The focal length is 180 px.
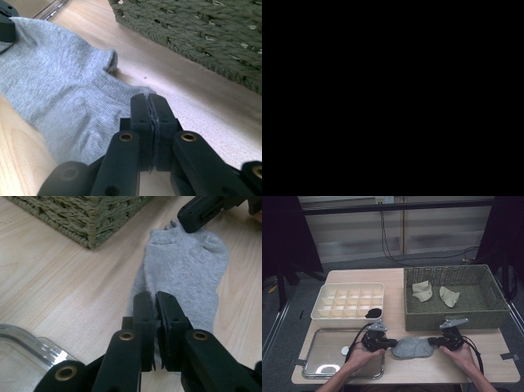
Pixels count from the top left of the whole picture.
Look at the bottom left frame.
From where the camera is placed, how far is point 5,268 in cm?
13.8

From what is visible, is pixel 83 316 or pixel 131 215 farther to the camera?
pixel 131 215

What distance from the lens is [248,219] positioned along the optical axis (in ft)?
0.835

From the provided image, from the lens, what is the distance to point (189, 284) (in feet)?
0.515

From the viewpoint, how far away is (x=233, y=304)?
0.168m

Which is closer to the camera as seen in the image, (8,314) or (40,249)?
(8,314)

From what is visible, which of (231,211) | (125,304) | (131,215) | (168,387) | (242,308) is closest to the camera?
(168,387)

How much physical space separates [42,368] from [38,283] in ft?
0.201

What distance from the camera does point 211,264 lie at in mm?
183

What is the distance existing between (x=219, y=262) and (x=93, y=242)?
12.9 centimetres

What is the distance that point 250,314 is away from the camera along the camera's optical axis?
0.548 ft

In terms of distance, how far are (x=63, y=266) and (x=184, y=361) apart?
120mm

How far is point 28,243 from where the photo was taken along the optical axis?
0.503 feet

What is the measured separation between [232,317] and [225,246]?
0.083 metres

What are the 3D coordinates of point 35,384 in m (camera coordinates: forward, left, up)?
(0.105, 0.055, -0.052)

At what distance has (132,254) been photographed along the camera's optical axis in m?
0.172

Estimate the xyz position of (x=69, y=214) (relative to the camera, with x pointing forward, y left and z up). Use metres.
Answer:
(0.146, 0.049, 0.063)

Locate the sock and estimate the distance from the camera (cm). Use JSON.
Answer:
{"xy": [186, 266], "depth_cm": 16.8}
